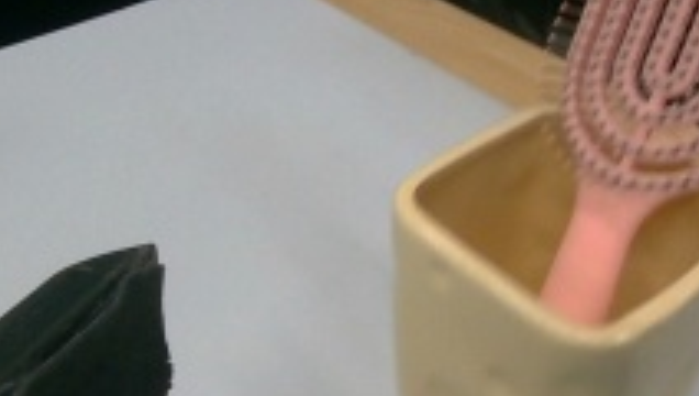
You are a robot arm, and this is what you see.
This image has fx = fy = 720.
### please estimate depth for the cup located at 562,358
6.6 inches

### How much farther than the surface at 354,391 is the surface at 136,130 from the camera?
6.1 inches

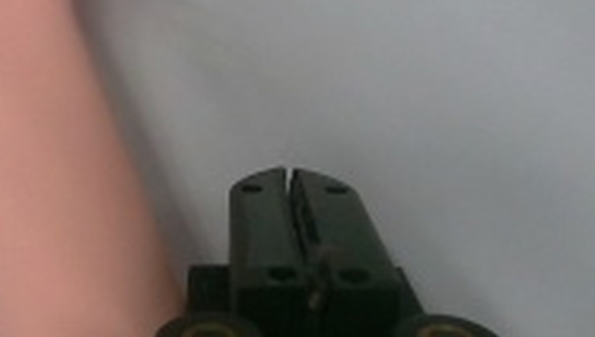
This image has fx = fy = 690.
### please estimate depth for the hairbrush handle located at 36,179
3.3 inches

